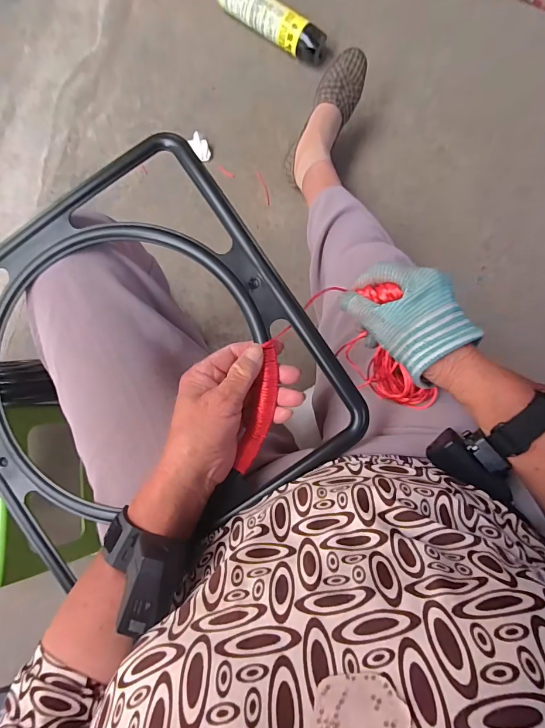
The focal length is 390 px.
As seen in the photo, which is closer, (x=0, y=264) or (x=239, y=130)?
(x=0, y=264)

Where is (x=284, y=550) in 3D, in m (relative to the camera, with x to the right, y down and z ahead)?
(0.008, 0.124, 0.244)

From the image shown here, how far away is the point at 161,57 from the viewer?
97.5 cm

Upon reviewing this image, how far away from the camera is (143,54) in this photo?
38.64 inches

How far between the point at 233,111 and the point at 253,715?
108.2 cm

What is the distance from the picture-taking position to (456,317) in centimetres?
33.0

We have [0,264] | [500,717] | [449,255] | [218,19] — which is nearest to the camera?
[500,717]

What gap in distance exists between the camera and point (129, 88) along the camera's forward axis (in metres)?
0.973

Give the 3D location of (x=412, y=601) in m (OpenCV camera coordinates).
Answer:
(0.072, 0.123, 0.190)

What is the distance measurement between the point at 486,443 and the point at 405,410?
8.2 centimetres

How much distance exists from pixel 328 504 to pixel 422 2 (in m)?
1.114

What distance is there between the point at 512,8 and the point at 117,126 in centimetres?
91.1

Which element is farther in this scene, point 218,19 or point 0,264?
point 218,19

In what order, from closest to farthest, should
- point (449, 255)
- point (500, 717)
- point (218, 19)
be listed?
1. point (500, 717)
2. point (449, 255)
3. point (218, 19)

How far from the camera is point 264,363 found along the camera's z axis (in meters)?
0.335

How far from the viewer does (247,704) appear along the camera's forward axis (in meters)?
0.157

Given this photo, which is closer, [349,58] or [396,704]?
[396,704]

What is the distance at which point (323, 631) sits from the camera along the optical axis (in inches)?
7.21

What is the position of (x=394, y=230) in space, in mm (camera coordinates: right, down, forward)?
(269, -286, 906)

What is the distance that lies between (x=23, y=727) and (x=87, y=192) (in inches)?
16.33

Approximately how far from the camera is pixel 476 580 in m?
0.198

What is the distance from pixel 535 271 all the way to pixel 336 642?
2.939 ft

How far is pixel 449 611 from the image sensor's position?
17.9 centimetres
